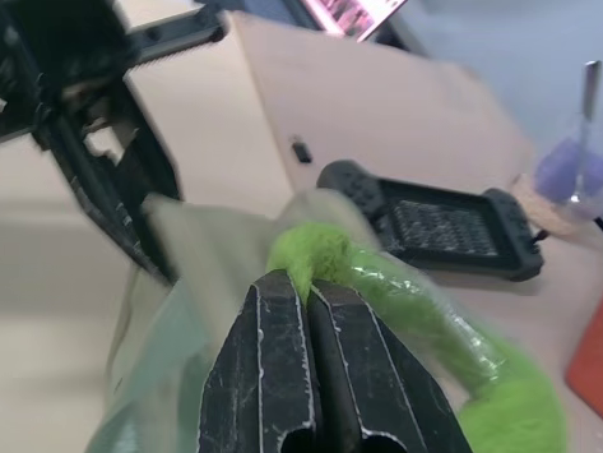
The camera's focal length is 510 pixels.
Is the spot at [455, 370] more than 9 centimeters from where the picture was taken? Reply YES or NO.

YES

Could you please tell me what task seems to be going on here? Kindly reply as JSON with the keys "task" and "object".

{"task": "gripping or moving an item with the gripper", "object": "fuzzy bright green item partly in clear plastic"}

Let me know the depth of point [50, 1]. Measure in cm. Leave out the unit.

16.4

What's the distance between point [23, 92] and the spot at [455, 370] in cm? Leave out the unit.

16.1

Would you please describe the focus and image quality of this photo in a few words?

Soft and blurry, especially the background

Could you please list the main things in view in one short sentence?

In view are dark gripper jaws, a fuzzy green item with clear plastic, a black handheld device with rounded ends, a small dark object, part of a black robotic mechanism, a lit screen, a purple item and a red object at the edge.

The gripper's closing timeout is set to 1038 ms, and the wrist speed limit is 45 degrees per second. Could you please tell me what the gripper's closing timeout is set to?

1038 ms

